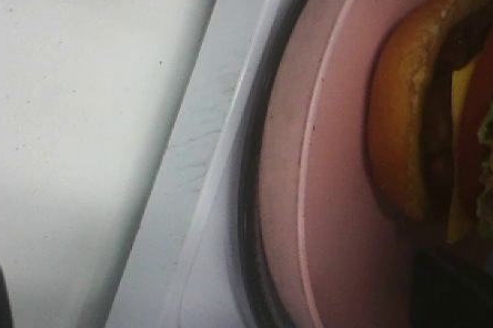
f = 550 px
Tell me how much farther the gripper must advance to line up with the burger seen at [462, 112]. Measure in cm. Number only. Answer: 9.9
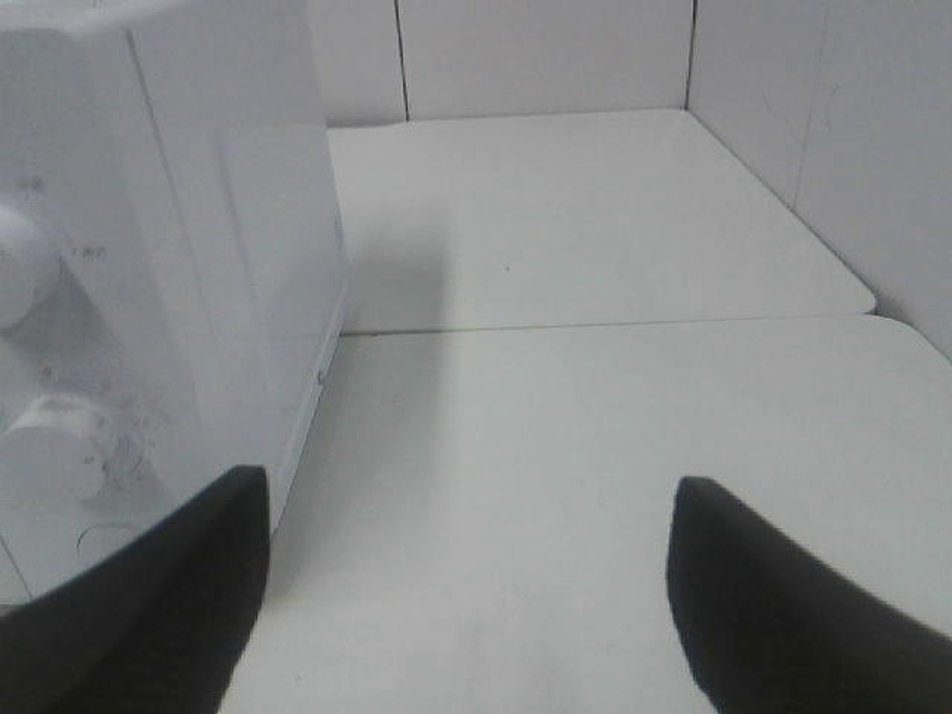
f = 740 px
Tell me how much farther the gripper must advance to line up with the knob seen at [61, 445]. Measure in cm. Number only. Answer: 12.7
